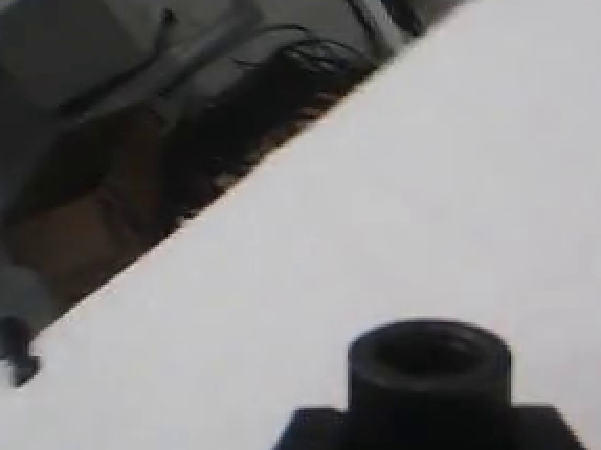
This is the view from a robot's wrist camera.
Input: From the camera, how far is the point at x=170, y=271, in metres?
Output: Approximately 0.748m.
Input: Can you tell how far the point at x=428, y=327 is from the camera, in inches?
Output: Approximately 4.6in.
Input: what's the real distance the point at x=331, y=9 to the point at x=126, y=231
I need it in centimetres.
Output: Approximately 96.7cm.
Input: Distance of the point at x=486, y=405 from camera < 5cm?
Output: No.
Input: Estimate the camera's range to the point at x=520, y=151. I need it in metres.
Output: Approximately 0.622m.
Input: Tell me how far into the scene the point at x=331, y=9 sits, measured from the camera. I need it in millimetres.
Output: Approximately 2738mm.
